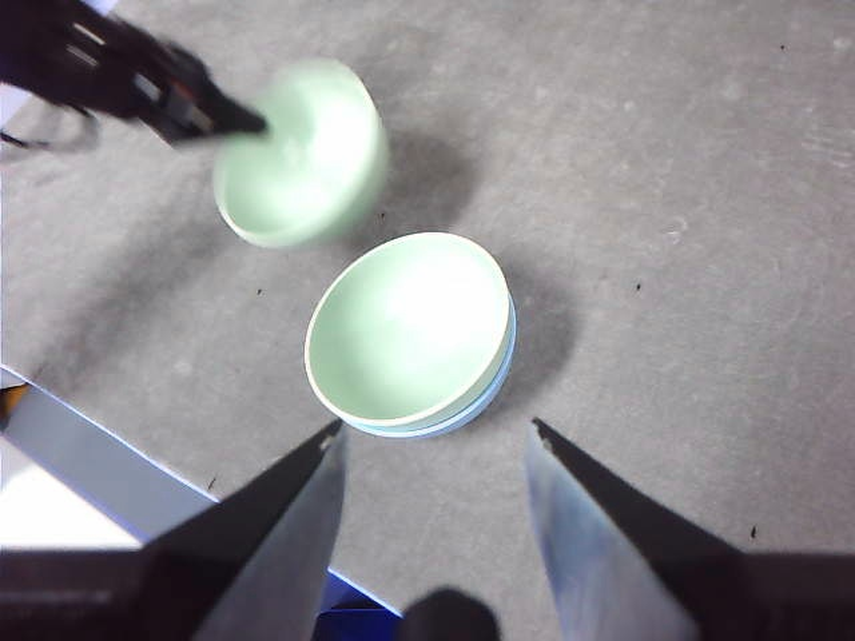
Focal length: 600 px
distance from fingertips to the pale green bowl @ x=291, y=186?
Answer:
15.6 inches.
